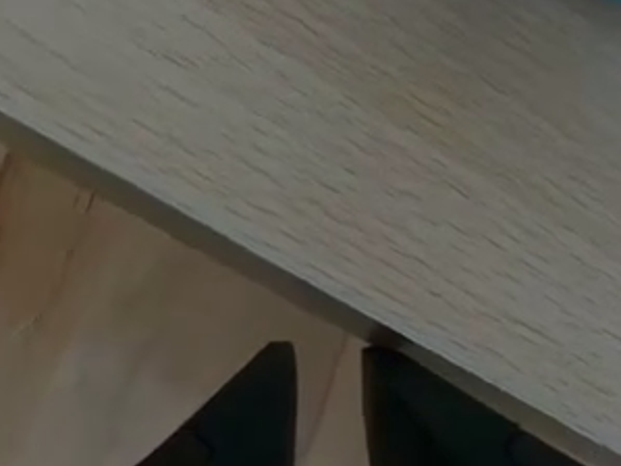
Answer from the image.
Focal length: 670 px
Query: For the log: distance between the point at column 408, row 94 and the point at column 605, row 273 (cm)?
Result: Roughly 5cm.
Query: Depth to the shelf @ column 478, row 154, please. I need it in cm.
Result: It's roughly 12cm from the lens.
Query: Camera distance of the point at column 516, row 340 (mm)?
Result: The point at column 516, row 340 sits about 112mm away.
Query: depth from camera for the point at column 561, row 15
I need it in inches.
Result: It's about 5in away.
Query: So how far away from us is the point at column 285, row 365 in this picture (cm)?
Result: That's 9cm.
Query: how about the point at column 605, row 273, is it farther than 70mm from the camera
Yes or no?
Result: yes
